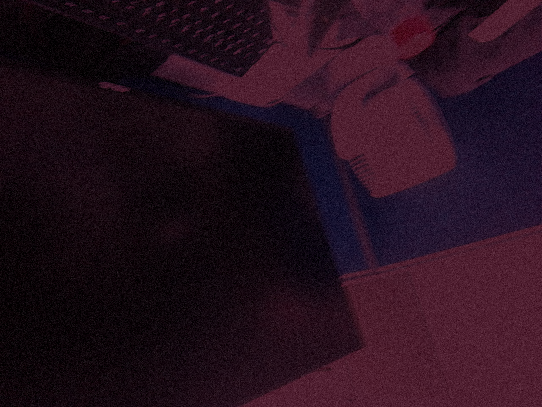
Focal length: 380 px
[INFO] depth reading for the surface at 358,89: 75.8 centimetres
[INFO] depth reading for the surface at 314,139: 98.2 centimetres
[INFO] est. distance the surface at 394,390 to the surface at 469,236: 153.6 centimetres
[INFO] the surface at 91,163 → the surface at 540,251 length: 158.5 centimetres
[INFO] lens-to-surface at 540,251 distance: 141.5 centimetres
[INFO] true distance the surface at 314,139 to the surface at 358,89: 23.9 centimetres
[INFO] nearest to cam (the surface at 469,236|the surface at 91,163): the surface at 91,163
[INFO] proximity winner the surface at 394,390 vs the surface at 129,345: the surface at 129,345
